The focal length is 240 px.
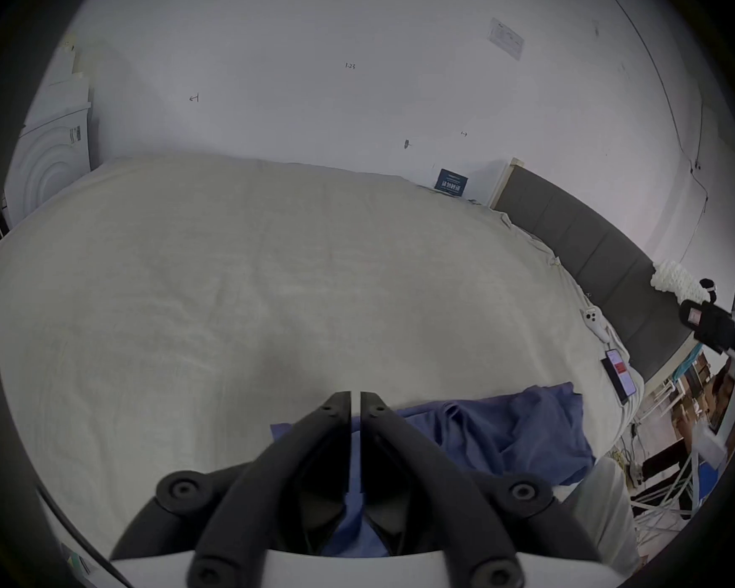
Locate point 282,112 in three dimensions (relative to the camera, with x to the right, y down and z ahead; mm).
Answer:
(-342, -751, 754)

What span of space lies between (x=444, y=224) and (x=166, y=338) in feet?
2.37

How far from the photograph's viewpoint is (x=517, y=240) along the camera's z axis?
821mm

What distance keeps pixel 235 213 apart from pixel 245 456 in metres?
0.43

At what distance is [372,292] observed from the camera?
36.6cm

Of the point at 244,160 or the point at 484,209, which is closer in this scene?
the point at 244,160

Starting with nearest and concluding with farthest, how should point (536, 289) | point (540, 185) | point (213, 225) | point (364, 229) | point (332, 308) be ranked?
point (332, 308) → point (213, 225) → point (364, 229) → point (536, 289) → point (540, 185)

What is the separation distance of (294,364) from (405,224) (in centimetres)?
47.2

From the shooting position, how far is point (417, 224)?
620 mm

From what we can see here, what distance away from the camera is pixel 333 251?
413 millimetres

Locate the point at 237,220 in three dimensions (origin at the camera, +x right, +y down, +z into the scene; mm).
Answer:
(-250, -142, 401)

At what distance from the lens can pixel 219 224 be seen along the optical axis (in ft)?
1.24

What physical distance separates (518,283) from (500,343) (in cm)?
27.1

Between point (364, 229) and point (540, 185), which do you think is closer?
point (364, 229)

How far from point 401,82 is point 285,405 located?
1.17m

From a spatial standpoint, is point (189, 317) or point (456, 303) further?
point (456, 303)

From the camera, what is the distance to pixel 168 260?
0.28m

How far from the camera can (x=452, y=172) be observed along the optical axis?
1.08 meters

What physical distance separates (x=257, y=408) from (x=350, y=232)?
1.239ft

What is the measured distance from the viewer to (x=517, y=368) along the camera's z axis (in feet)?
1.11

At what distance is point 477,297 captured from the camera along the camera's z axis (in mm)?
445

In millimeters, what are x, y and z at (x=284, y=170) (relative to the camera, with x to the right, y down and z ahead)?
(-284, -430, 721)

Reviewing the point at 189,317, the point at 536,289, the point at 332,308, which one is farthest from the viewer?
the point at 536,289
